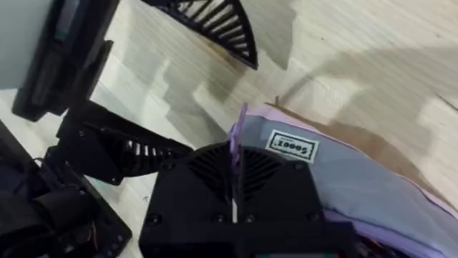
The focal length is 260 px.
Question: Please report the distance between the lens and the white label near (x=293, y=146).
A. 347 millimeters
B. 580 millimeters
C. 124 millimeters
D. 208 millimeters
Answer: D

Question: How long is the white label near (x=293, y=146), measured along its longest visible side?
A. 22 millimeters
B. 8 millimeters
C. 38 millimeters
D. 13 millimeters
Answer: C

